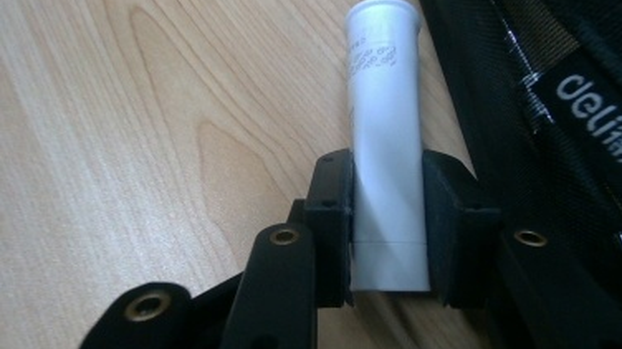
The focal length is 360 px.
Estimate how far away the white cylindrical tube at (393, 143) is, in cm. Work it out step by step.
True size ≈ 1.8 cm
Opposite edges: (353, 144), (421, 143)
Size in the image = sqrt((421 - 353)^2 + (144 - 143)^2) = 68 px
Distance from the camera = focal length * true size / size in the image = 360 * 1.8 / 68 = 9.5 cm
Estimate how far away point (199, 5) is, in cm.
14.1
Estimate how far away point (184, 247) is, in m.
0.11
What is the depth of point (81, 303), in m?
0.10
